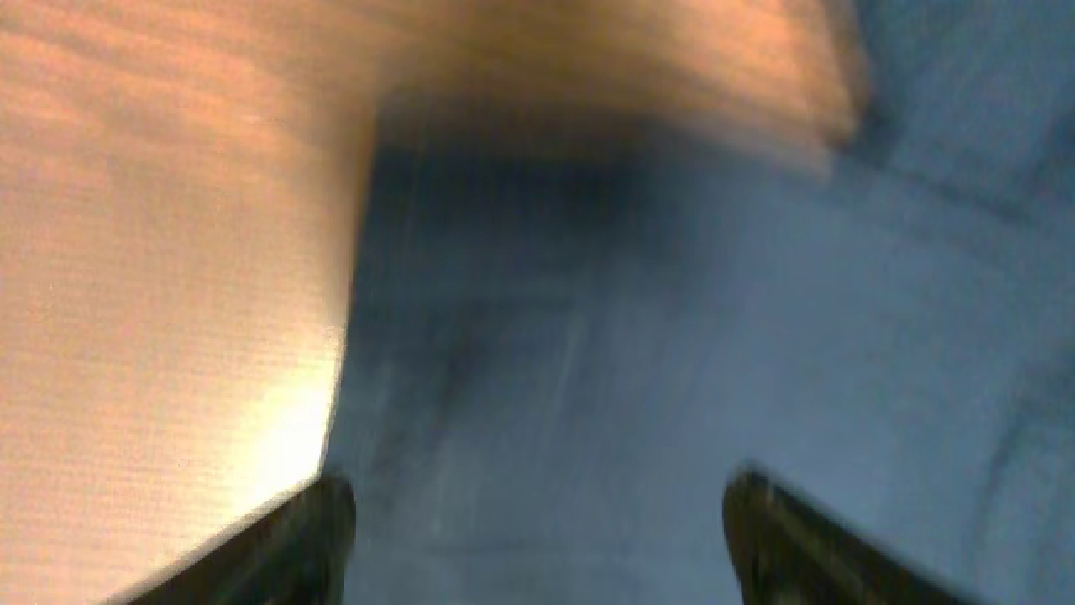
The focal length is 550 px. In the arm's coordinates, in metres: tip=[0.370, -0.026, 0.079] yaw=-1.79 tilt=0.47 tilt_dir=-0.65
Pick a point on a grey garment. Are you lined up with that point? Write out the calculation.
Grey garment: pixel (662, 318)
Where the gripper would land: (483, 394)
Offset right in the picture ~ 0.064 m
Offset up in the picture ~ 0.026 m
Picture right, in the arm's axes = (cos(yaw), sin(yaw)) = (cos(-1.79), sin(-1.79)) = (-0.217, -0.976)
Picture up, in the arm's axes = (-sin(yaw), cos(yaw)) = (0.976, -0.217)
Move = offset right * picture right + offset up * picture up = 0.064 * (-0.217, -0.976) + 0.026 * (0.976, -0.217) = (0.011, -0.068) m
New position = tip + move = (0.370, -0.026) + (0.011, -0.068) = (0.381, -0.094) m
Distance to move = sqrt(0.011**2 + (-0.068)**2) = 0.069 m
Lined up (within 0.02 m)? 0.069 >= 0.02, so no
